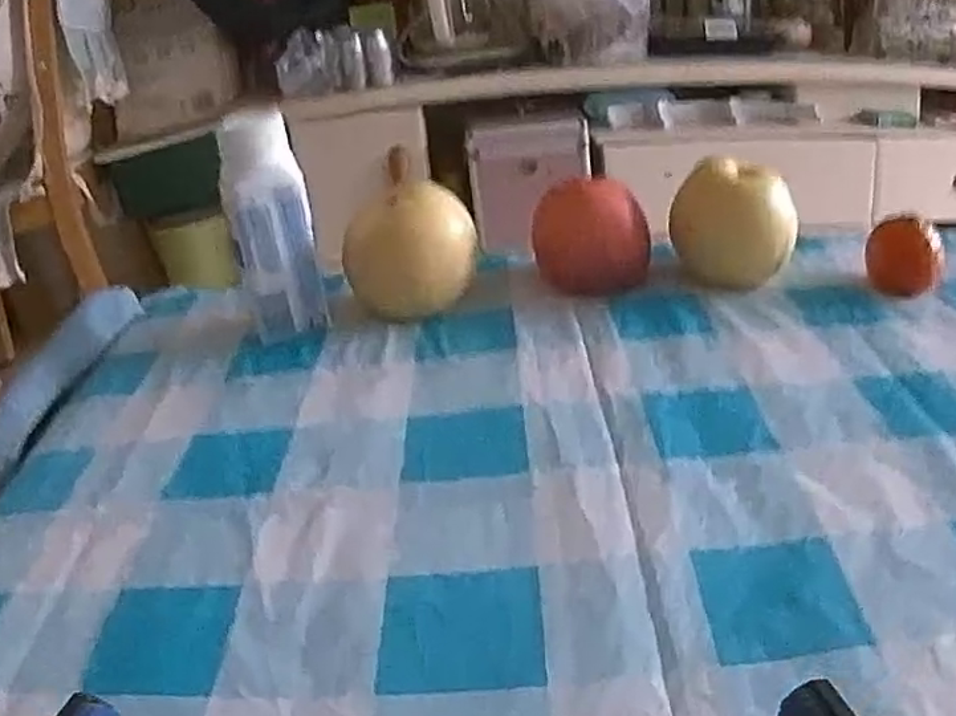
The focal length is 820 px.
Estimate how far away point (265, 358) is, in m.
0.46
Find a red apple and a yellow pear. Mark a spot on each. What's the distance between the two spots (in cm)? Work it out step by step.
Red apple: at (590, 238), depth ~ 45.2 cm
Yellow pear: at (411, 255), depth ~ 44.7 cm
Gap in the image plane ~ 10.4 cm
Depth gap = 45.2 - 44.7 = 0.5 cm
Total distance = sqrt(gap in the image plane**2 + depth gap**2) = sqrt(10.4**2 + 0.5**2) = 10.4 cm
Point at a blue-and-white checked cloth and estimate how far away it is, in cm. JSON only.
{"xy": [462, 626], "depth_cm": 27.3}
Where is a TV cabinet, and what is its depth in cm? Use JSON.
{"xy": [727, 135], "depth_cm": 133.0}
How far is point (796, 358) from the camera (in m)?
0.39
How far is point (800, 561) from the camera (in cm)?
27.4
